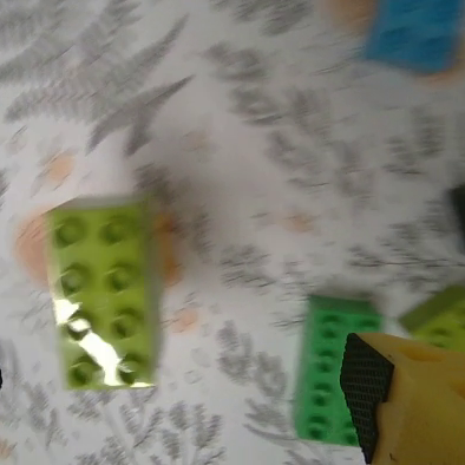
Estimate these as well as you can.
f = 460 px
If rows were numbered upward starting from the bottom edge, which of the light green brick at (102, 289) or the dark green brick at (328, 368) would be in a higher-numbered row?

the light green brick

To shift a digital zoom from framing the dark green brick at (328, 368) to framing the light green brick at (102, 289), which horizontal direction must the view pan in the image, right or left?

left

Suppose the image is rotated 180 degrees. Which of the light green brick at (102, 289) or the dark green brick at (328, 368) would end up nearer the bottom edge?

the light green brick

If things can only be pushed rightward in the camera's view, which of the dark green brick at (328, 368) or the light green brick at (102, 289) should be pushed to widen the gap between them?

the dark green brick

